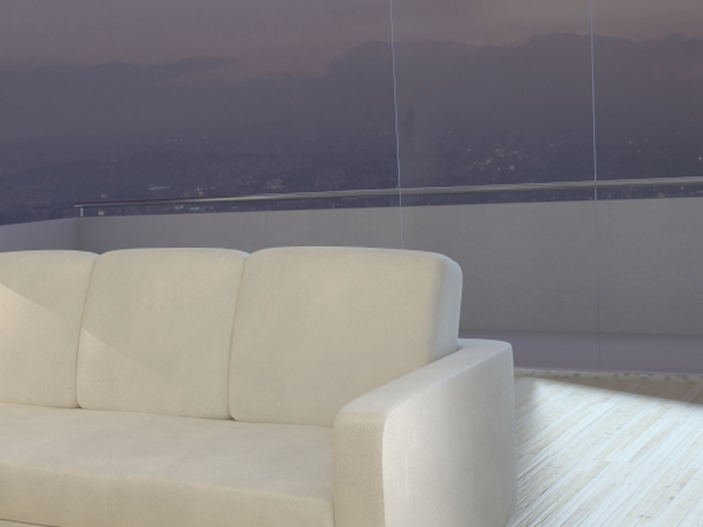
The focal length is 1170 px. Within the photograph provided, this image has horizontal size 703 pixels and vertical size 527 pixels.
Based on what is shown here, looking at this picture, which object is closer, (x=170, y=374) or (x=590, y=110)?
(x=170, y=374)

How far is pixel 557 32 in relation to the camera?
5.45 m

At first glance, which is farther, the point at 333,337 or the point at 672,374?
the point at 672,374

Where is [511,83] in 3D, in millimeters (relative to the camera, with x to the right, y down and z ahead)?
(748, -844, 5582)

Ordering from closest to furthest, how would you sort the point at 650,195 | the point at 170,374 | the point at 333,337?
1. the point at 333,337
2. the point at 170,374
3. the point at 650,195

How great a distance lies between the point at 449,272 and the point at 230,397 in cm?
74

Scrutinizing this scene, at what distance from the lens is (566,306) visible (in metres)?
5.57

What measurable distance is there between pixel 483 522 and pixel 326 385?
0.56m

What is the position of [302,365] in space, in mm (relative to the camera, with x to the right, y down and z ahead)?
(-135, 282, 3214)

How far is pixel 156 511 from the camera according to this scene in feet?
9.12

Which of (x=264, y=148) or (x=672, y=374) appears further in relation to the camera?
(x=264, y=148)

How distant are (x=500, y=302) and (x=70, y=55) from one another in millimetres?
6300

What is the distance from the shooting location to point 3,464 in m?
3.03

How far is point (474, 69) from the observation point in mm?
5661

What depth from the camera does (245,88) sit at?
11.0 meters

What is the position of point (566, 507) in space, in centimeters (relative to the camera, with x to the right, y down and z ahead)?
(66, 75, 359)

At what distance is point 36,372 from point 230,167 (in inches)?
295

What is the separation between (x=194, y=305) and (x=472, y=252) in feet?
8.39

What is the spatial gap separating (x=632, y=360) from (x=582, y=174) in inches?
35.0

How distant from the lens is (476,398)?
116 inches

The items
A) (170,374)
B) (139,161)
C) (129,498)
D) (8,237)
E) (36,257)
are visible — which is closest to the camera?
(129,498)

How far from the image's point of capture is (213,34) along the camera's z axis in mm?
10933

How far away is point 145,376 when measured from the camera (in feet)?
11.4
